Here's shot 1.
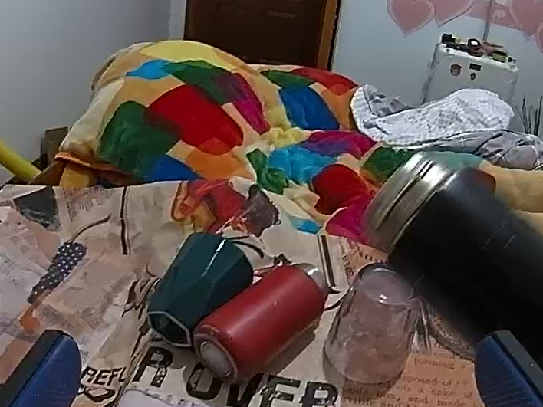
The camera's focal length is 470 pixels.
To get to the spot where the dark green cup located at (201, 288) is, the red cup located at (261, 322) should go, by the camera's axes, 5.0 cm to the left, 2.3 cm up and 1.8 cm forward.
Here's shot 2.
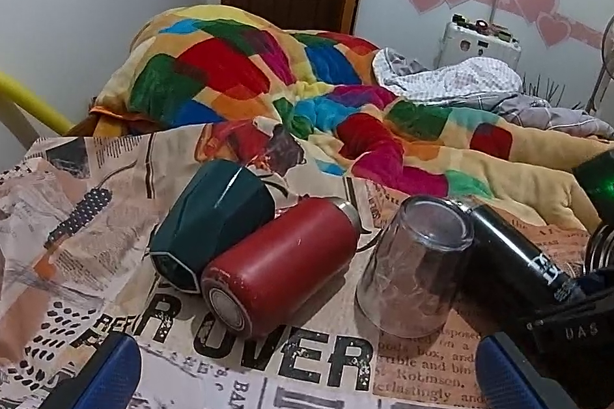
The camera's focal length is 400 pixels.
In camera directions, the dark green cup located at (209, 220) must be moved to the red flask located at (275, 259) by 4.6 cm to the right, 2.5 cm down and 1.6 cm back.
